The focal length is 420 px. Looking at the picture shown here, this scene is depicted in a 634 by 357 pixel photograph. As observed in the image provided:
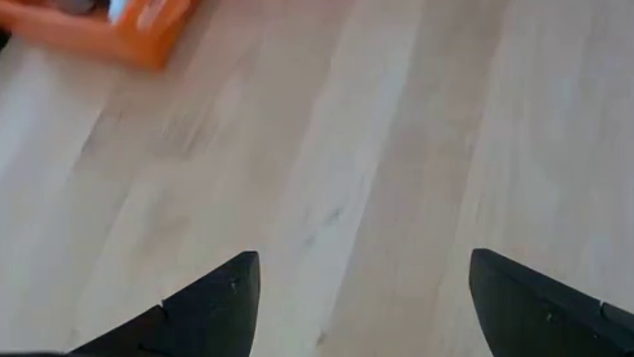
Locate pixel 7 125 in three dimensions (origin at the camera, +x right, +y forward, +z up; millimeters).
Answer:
(-215, 294, 37)

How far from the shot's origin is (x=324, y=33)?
0.894ft

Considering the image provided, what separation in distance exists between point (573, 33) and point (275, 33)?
0.590ft

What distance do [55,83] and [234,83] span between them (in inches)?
5.32

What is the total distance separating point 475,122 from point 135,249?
0.671 ft

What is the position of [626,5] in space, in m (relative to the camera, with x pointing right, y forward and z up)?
(0.179, 0.240, 0.100)

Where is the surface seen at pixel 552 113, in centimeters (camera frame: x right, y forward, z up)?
(12.8, 22.5, 3.5)

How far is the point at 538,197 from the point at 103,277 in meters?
0.24

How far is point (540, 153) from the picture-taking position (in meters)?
0.22

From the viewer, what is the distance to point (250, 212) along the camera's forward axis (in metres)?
0.24

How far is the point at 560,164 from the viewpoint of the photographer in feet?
0.70

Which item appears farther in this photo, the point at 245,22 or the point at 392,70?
the point at 245,22

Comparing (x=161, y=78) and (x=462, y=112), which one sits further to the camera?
(x=161, y=78)

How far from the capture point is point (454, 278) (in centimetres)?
20.3

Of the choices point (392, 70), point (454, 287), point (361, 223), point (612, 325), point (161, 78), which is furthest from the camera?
point (161, 78)

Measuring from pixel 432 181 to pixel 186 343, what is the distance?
0.594 feet

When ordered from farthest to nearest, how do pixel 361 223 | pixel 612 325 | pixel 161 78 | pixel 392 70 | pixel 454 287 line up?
pixel 161 78 > pixel 392 70 > pixel 361 223 > pixel 454 287 > pixel 612 325

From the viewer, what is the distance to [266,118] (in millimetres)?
257

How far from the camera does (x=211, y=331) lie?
73 mm

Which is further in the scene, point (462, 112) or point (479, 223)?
point (462, 112)

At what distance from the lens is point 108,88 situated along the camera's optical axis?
11.37 inches

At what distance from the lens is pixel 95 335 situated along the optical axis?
0.742ft

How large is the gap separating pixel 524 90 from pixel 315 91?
0.391ft
